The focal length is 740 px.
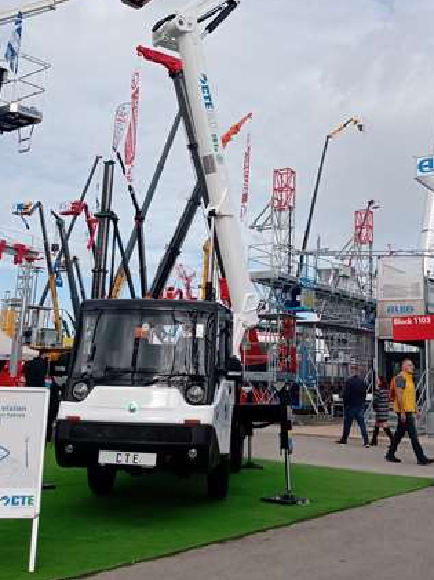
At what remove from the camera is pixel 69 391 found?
876 cm

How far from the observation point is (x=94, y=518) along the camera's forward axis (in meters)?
8.52

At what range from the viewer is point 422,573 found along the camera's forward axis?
657 cm

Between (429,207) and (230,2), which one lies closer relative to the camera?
(230,2)

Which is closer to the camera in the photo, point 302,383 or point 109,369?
point 109,369

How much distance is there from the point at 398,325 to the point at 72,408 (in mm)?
14724

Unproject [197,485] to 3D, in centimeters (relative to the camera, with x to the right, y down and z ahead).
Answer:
(-27, 280, 1092)

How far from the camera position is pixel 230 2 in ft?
48.8

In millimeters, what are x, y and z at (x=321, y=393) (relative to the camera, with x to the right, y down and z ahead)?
(4679, 4588, 33413)

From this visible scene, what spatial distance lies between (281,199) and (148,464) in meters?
30.5

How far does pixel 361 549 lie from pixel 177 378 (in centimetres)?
271

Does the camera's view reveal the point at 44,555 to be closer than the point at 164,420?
Yes

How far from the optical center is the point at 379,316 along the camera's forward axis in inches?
1002

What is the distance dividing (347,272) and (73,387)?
2660cm

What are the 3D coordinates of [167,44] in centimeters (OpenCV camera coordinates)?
(-98, -481, 1429)

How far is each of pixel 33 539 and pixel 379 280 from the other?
68.0ft

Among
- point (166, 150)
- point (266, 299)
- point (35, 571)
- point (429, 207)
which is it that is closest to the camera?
point (35, 571)

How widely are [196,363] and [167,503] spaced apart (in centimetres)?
200

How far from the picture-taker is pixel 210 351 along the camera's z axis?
893 centimetres

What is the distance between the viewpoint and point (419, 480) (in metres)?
12.1

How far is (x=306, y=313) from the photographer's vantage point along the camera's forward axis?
2895cm

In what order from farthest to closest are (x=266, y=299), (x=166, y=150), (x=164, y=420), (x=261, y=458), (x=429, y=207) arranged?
1. (x=429, y=207)
2. (x=166, y=150)
3. (x=266, y=299)
4. (x=261, y=458)
5. (x=164, y=420)

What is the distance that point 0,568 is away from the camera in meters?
6.40
